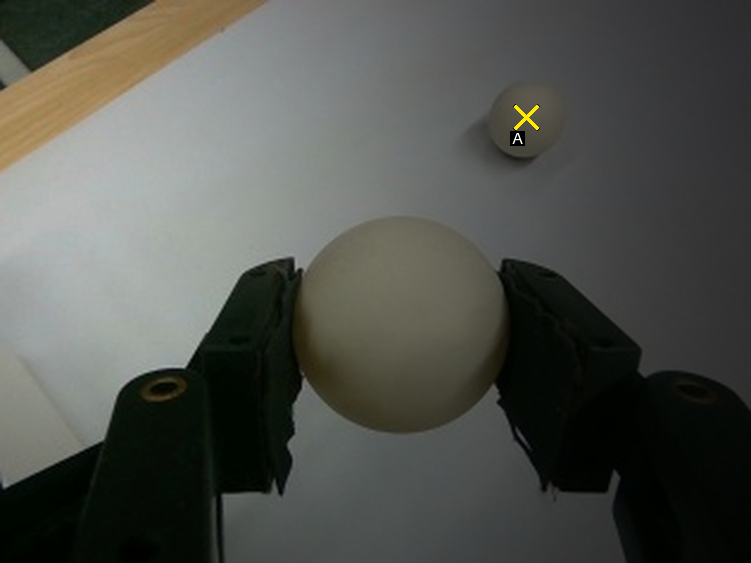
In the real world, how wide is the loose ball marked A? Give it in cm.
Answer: 4.0
